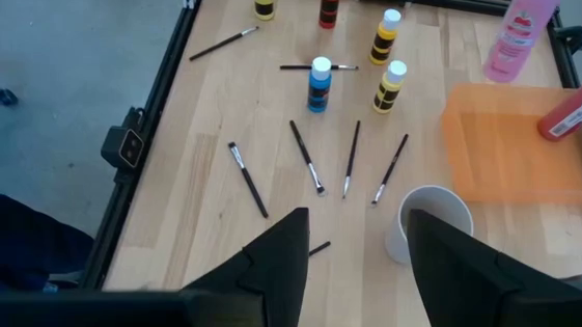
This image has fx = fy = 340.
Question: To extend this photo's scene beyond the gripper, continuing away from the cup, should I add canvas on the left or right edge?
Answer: left

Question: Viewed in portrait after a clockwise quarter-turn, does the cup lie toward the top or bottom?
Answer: bottom

